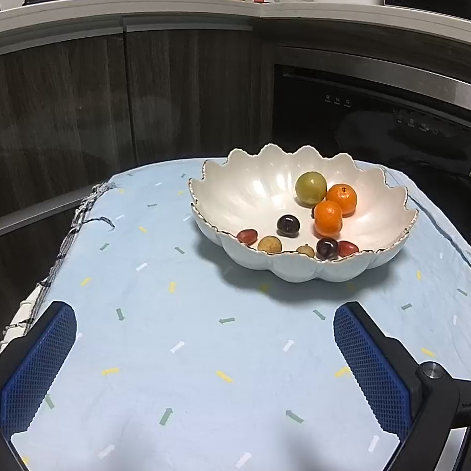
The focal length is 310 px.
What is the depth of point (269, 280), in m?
0.330
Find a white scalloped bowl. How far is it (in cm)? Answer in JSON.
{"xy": [240, 193], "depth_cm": 46.0}
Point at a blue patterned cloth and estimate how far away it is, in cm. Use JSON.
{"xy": [204, 400], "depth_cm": 21.3}
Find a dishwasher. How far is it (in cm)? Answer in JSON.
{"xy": [437, 128], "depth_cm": 47.6}
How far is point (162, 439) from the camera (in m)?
0.183
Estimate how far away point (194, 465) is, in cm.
16.5
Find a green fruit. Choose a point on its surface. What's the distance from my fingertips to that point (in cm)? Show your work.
Where the fingertips would meet: pixel (202, 298), depth: about 13.1 cm
Green fruit: pixel (311, 186), depth: about 42.7 cm
Ahead = object depth - fingertip depth = 42.7 - 13.1 = 29.6 cm
Right of the fingertips: about 15.6 cm
Down from the fingertips: about -7.7 cm
Total distance = sqrt(ahead^2 + right^2 + down^2) = sqrt(29.6^2 + 15.6^2 + (-7.7)^2) = 34.3 cm
